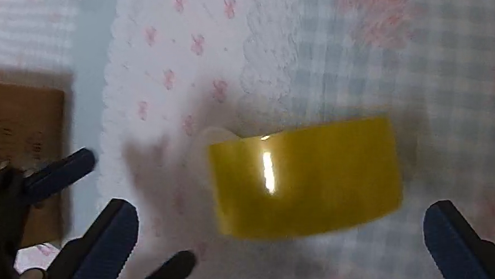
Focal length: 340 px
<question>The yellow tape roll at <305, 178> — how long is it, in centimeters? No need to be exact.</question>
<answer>8</answer>
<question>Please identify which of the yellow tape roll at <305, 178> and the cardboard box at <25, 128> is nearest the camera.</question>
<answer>yellow tape roll</answer>
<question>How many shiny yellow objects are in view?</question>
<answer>There is one shiny yellow object.</answer>
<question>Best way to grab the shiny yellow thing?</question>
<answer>Close the jaws gently across its narrower dimension, since the glossy surface could slip.</answer>
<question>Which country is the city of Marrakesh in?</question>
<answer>Morocco</answer>
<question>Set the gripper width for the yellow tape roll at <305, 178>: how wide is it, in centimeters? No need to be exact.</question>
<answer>4</answer>
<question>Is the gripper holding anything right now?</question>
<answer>No, nothing held</answer>
